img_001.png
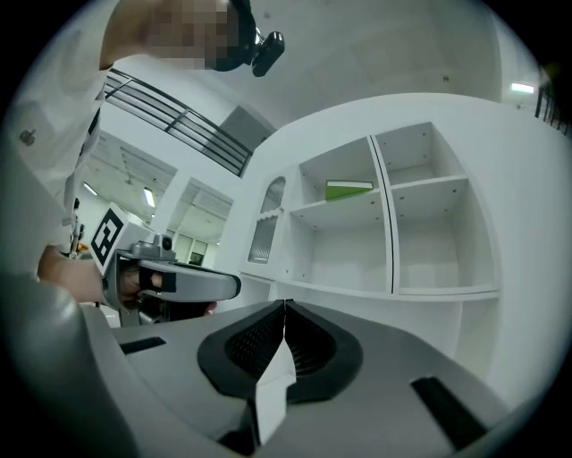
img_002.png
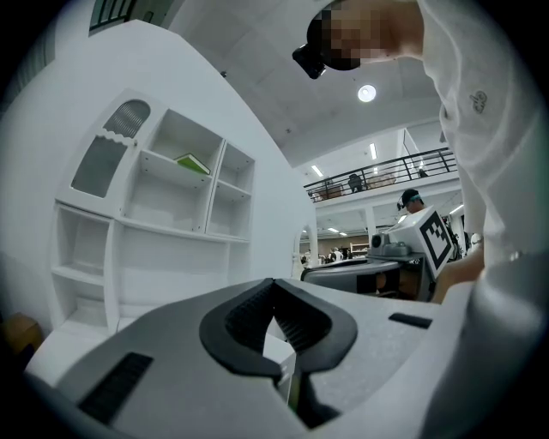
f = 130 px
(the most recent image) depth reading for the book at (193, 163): 0.55 metres.
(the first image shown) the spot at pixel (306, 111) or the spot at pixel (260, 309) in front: The spot at pixel (260, 309).
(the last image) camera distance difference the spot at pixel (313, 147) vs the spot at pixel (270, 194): 2.97 metres.
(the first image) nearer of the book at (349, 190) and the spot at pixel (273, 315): The spot at pixel (273, 315).
